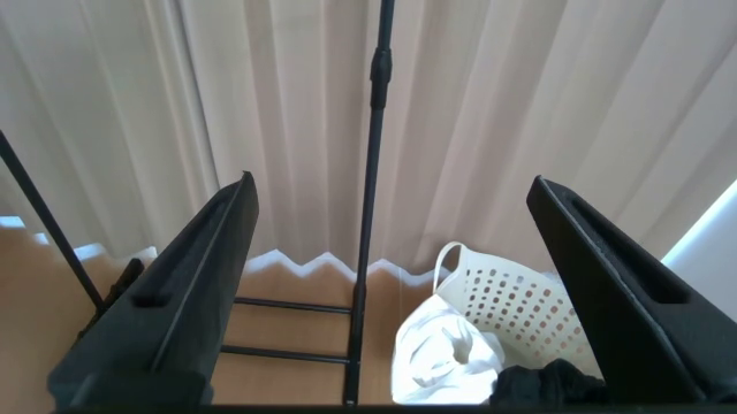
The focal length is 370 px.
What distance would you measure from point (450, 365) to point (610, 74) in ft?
2.427

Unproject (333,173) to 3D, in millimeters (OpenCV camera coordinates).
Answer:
(-103, -100, 1109)

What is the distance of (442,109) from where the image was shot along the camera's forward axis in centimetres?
93.6

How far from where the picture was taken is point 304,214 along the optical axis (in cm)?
116.8

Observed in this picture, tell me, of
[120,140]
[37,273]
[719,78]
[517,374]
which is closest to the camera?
[517,374]

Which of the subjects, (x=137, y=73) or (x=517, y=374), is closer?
(x=517, y=374)

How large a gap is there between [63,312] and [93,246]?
10.30 inches

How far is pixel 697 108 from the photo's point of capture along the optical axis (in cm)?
90.4

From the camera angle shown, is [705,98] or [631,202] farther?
[631,202]

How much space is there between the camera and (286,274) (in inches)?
51.20

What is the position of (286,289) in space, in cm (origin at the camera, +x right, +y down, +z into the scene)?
(-27.5, 27.4, 125.4)

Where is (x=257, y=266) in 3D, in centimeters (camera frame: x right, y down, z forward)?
(-38.9, 20.7, 131.5)

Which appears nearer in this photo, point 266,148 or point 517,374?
point 517,374

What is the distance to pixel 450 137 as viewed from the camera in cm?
96.8

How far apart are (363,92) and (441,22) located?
0.747 feet

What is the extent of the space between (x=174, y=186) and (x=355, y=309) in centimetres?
64.7

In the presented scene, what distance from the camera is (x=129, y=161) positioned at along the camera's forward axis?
1050mm

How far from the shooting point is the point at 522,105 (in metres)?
0.912

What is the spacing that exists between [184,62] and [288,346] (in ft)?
2.622

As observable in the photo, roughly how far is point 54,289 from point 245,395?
2.403 feet

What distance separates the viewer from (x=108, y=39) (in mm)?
825

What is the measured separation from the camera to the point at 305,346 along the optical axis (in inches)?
43.41

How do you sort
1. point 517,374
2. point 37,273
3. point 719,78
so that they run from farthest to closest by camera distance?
point 37,273 → point 719,78 → point 517,374
